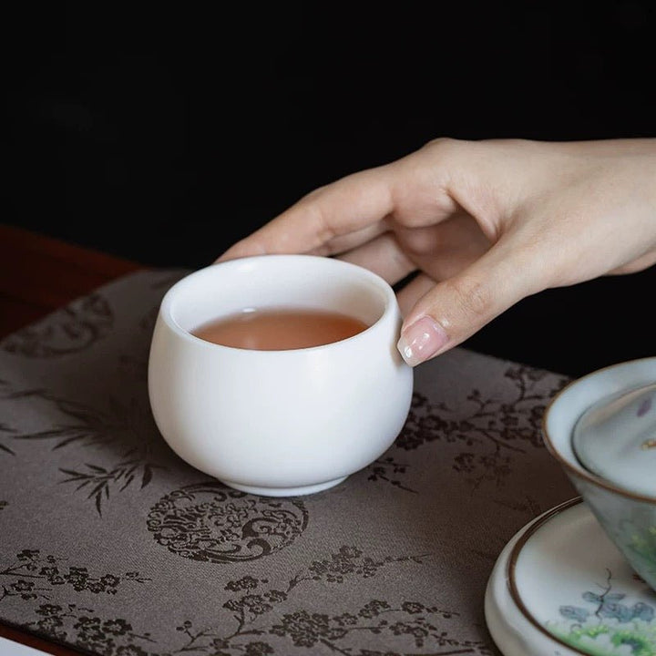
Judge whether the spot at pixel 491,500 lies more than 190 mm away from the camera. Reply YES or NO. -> YES.
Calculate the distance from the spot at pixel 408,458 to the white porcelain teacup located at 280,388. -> 63 mm.
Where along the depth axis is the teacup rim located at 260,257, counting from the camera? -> 483 mm.
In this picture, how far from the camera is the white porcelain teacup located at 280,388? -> 427 mm.
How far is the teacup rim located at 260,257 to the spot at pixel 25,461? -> 90 mm.
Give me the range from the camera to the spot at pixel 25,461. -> 475 mm.
